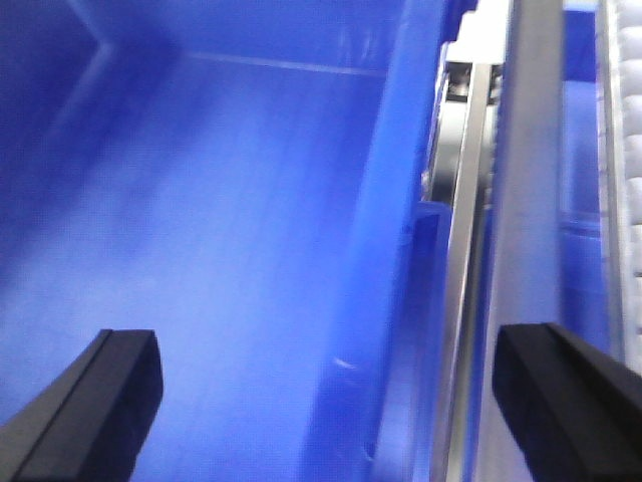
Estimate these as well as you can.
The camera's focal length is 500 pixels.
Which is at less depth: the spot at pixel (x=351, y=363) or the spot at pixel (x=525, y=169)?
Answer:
the spot at pixel (x=351, y=363)
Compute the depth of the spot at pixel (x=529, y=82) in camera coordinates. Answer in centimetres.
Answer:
about 34.6 centimeters
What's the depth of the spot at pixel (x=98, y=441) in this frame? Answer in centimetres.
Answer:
about 8.0 centimeters
